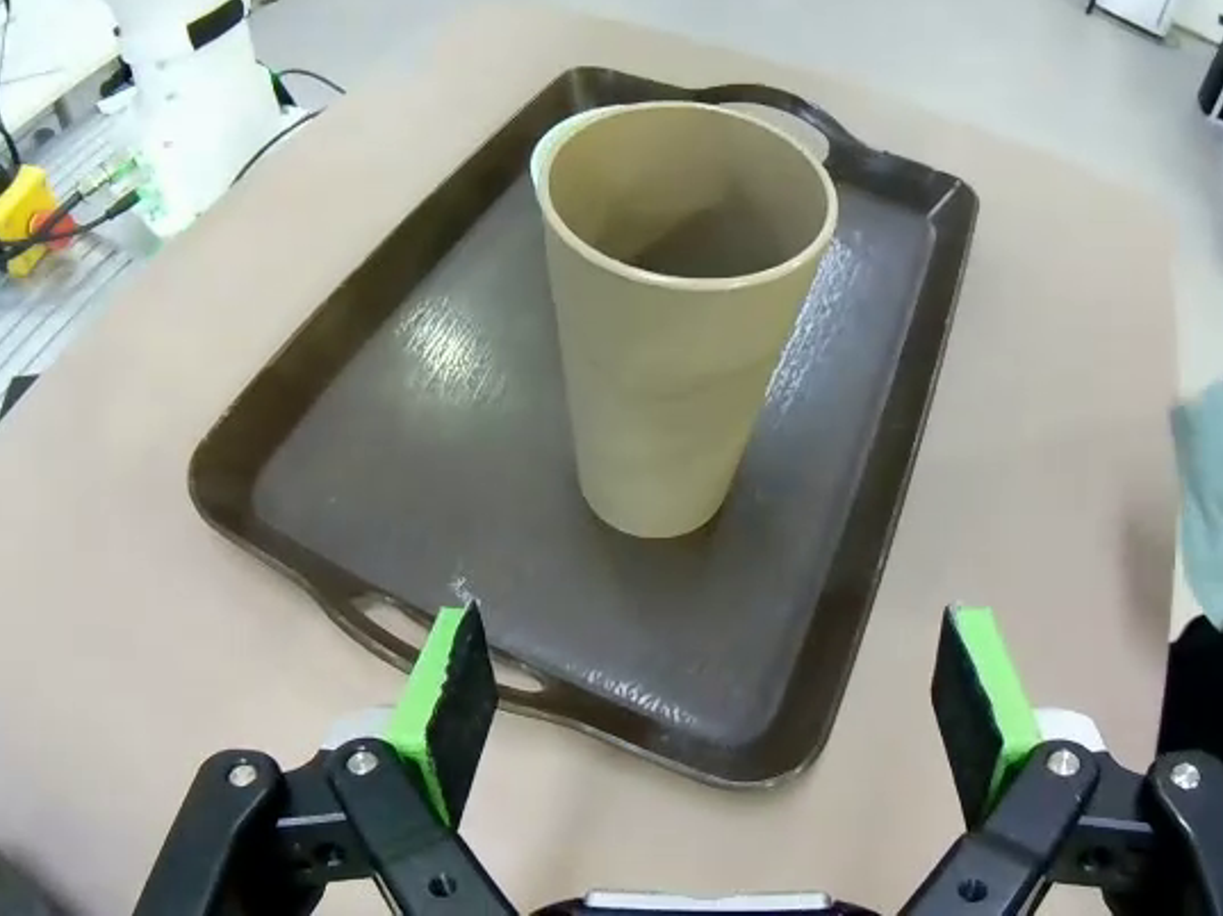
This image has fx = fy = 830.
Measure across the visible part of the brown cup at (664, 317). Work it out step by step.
True span ≈ 7.6 cm
Edge pixels: (560, 334), (807, 296)
Span in the image = √((807 − 560)² + (334 − 296)²) = 250 px
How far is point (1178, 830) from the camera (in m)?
0.074
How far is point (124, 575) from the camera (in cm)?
30.2
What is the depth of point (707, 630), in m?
0.320
